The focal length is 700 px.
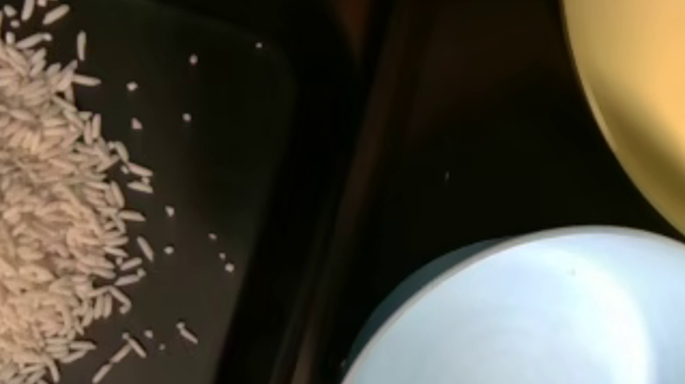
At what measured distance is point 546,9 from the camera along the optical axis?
0.191 m

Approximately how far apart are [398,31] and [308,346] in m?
0.088

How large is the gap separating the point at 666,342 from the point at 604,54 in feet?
0.266

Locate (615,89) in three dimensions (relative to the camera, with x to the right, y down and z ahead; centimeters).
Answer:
(7.4, -2.8, 19.3)

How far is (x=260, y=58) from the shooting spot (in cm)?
18.2

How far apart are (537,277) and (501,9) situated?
7.3 cm

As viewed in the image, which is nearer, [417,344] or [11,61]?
[11,61]

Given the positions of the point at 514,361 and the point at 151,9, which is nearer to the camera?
the point at 151,9

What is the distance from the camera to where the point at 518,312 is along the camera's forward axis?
19.7cm

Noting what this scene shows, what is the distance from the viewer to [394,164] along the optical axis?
0.190 meters

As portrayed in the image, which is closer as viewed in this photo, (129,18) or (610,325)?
(129,18)

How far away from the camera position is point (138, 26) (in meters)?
0.176

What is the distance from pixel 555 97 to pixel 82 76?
0.124 m

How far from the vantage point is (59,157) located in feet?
0.571

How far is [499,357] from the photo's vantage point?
7.82 inches

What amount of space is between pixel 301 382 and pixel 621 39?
12.9cm

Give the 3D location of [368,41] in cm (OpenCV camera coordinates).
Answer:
(0.7, -3.8, 18.5)

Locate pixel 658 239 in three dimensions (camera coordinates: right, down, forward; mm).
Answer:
(69, 10, 151)

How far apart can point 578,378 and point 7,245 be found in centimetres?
16.1

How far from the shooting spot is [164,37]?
0.583ft

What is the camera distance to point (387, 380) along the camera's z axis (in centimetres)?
19.4
